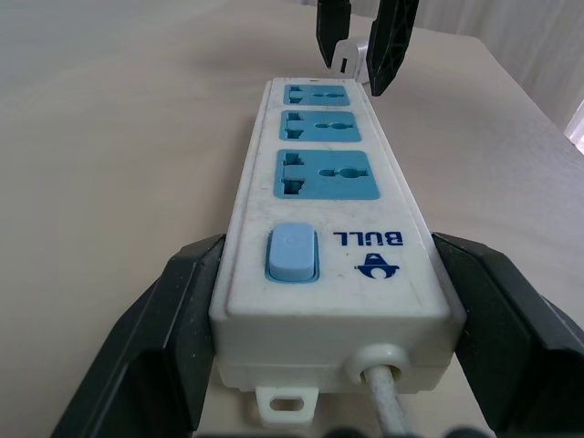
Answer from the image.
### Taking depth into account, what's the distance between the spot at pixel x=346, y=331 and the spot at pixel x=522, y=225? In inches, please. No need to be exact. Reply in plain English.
distance from the spot at pixel x=346, y=331 to the spot at pixel x=522, y=225 is roughly 6 in

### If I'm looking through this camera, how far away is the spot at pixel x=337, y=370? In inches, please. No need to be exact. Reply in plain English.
The range from the camera to the spot at pixel x=337, y=370 is 3 in.

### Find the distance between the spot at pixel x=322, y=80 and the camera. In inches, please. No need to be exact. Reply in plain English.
From the viewpoint of this photo, the spot at pixel x=322, y=80 is 8 in away.

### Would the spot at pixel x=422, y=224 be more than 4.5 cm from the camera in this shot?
Yes

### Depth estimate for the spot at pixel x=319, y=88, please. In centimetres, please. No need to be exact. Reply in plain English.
The depth of the spot at pixel x=319, y=88 is 20 cm.

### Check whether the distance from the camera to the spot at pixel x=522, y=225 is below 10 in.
Yes

